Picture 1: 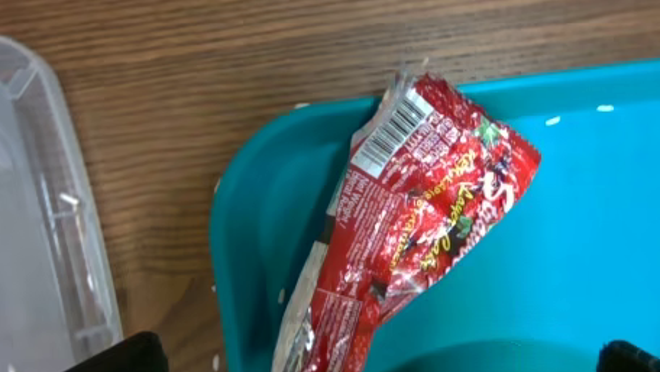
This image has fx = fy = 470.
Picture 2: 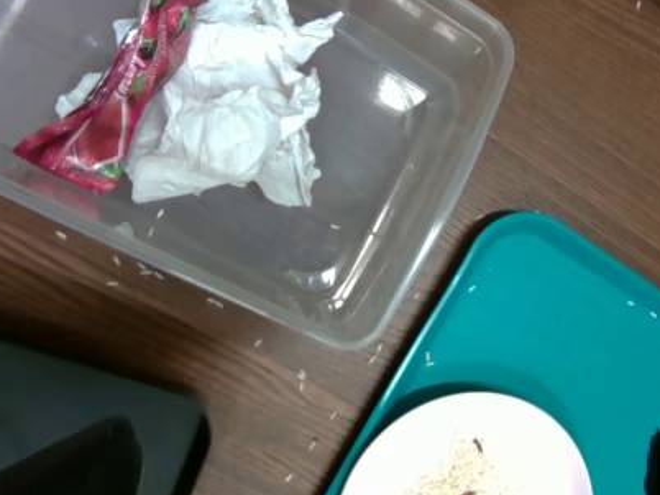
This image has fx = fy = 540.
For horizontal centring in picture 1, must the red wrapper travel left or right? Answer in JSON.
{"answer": "left"}
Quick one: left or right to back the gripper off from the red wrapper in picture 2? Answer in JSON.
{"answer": "right"}
